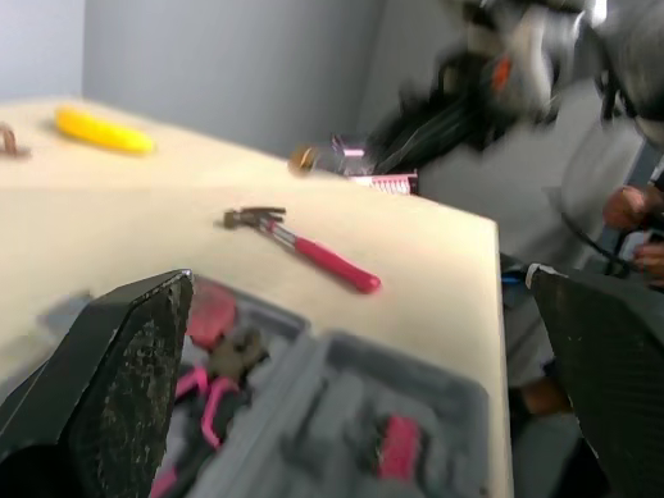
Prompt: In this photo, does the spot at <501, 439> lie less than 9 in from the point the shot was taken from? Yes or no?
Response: no

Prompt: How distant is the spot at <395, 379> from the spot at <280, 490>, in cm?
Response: 12.1

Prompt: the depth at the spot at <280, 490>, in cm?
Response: 23.8

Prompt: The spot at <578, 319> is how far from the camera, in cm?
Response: 8.9

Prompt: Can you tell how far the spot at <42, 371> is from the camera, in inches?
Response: 2.4

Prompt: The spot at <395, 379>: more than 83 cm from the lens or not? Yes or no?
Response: no

